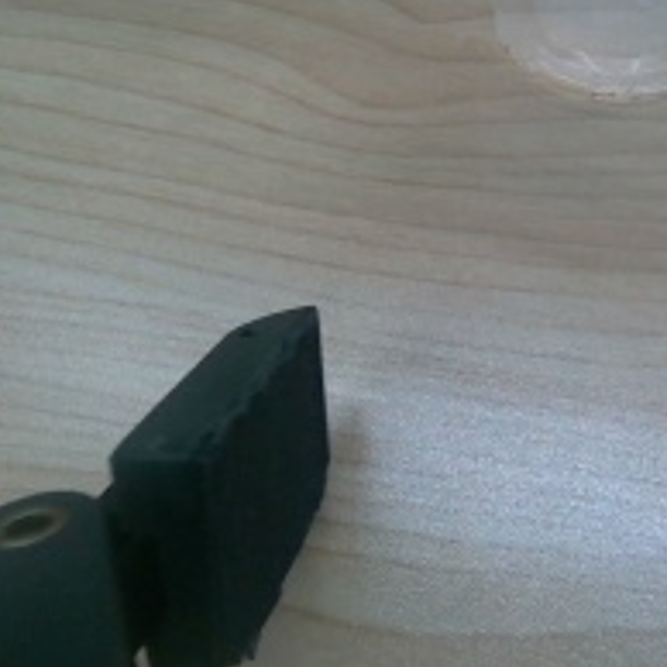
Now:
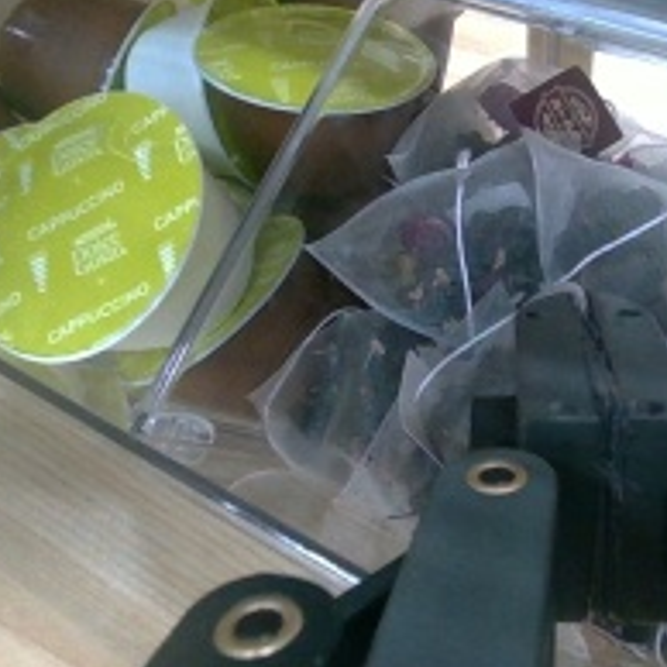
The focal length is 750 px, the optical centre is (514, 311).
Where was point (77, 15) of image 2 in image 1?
out of view
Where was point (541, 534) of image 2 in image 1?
on the gripper
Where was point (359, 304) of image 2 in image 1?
out of view
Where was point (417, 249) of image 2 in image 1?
out of view
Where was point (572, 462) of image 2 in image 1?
moved
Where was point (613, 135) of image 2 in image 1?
out of view
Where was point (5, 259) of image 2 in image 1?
out of view
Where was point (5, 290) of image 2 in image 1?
out of view
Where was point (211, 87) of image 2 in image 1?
out of view
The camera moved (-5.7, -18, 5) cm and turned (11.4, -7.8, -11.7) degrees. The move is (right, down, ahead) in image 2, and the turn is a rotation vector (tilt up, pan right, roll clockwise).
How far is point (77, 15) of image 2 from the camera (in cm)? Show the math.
Match in image 1: out of view, so can't triangulate
Estimated depth ≈ 19.0 cm
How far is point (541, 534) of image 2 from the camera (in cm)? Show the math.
Match in image 1: it moves with the camera, so can't triangulate
Estimated depth ≈ 6.3 cm
